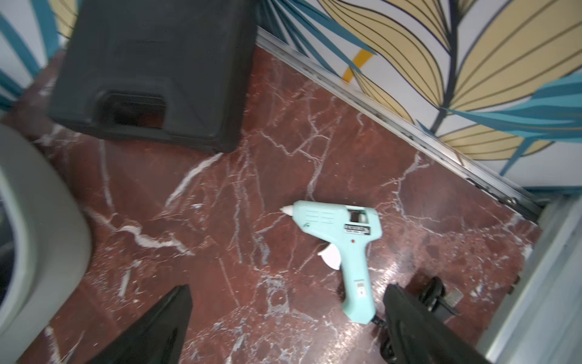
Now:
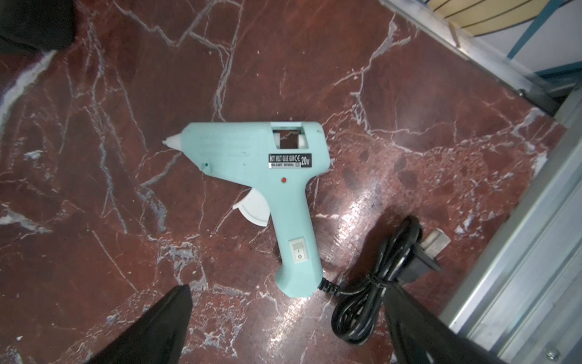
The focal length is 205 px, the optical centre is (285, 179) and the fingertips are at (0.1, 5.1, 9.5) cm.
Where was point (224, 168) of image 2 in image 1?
[317, 229]
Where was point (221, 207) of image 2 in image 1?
[304, 253]
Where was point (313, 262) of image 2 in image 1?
[369, 298]
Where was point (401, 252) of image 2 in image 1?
[429, 302]
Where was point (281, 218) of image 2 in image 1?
[350, 265]
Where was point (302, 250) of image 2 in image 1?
[363, 288]
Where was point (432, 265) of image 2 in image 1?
[453, 312]
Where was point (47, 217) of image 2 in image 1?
[194, 245]
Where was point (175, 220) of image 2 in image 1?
[273, 258]
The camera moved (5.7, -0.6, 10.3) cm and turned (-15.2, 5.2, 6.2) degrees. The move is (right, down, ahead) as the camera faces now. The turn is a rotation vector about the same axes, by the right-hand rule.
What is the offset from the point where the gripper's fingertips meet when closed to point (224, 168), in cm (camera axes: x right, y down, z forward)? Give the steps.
Match in image 1: (317, 229)
Lens distortion: small
Without the rotation = (317, 229) rotated by (15.2, -5.2, -6.2) degrees = (300, 171)
Parallax in x = 300 - 224 = 76 px
Pixels from centre = 300 - 285 = 15 px
Depth = (focal length × move right - pixels from centre × move ahead) / parallax = (205 × 5.7 - 15 × 10.3) / 76 = (1168.5 - 154.5) / 76 = 1014 / 76 = 13.3 cm
Right of the camera = (x - centre x) × depth / focal length = (224 - 285) × 13.3 / 205 = -4.0 cm
Down from the camera = (y - centre y) × depth / focal length = (168 - 179) × 13.3 / 205 = -0.7 cm
Offset = (right, down, depth) - fingertips = (-4.0, -0.7, 13.3) - (0.1, 5.1, 9.5) = (-4.1, -5.8, 3.8) cm
If I closed now, would that point be between the fingertips? no
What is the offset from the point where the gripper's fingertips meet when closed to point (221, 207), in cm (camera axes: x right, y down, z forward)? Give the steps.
Match in image 1: (304, 253)
Lens distortion: small
Without the rotation = (304, 253) rotated by (15.2, -5.2, -6.2) degrees = (289, 194)
Parallax in x = 289 - 221 = 68 px
Pixels from centre = 289 - 285 = 4 px
Depth = (focal length × move right - pixels from centre × move ahead) / parallax = (205 × 5.7 - 4 × 10.3) / 68 = (1168.5 - 41.2) / 68 = 1127.3 / 68 = 16.6 cm
Right of the camera ≈ -5.3 cm
Down from the camera ≈ 2.1 cm
Offset = (right, down, depth) - fingertips = (-5.3, 2.1, 16.6) - (0.1, 5.1, 9.5) = (-5.4, -3.0, 7.1) cm
If I closed now, would that point be between the fingertips? no
